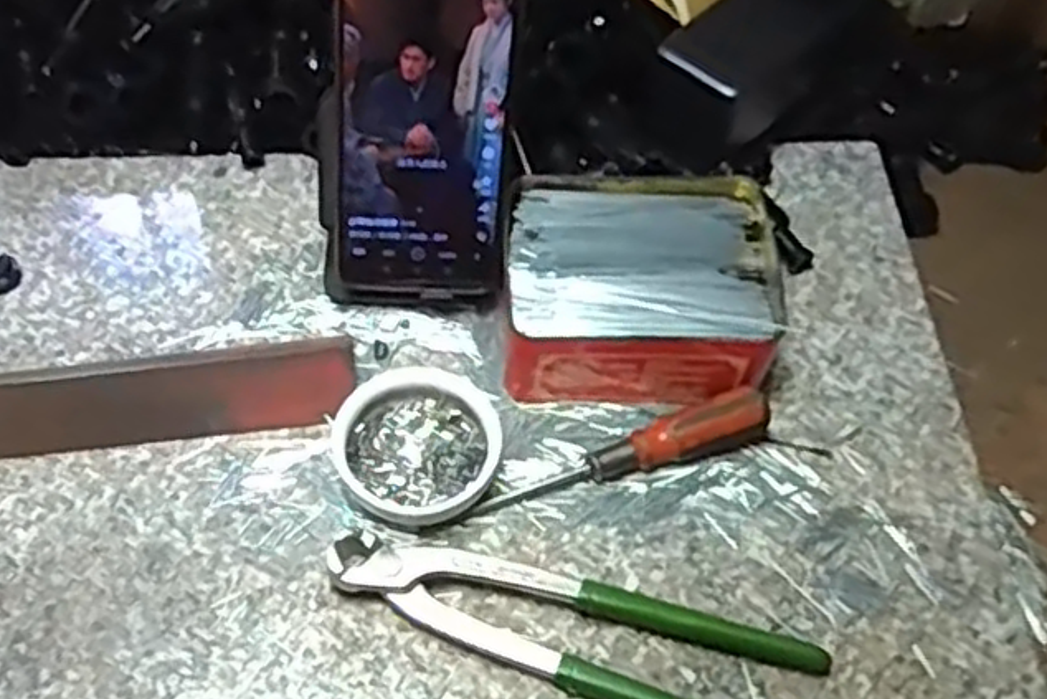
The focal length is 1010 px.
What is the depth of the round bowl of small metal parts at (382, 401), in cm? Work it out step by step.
Edge pixels: (329, 447), (503, 447)
True span across the line of sight ≈ 7.7 cm
Span in pixels = 503 - 329 = 174 px
Depth = focal length × true span / span in pixels = 1010 × 7.7 / 174 = 44.7 cm
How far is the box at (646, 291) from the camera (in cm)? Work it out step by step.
Edge pixels: (506, 289), (784, 289)
True span across the line of sight ≈ 13.2 cm
Span in pixels = 784 - 506 = 278 px
Depth = focal length × true span / span in pixels = 1010 × 13.2 / 278 = 48.0 cm
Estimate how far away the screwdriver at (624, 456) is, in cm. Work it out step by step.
Edge pixels: (475, 507), (770, 408)
True span across the line of sight ≈ 13.7 cm
Span in pixels = √((770 - 475)² + (507 - 408)²) = 311 px
Depth = focal length × true span / span in pixels = 1010 × 13.7 / 311 = 44.5 cm
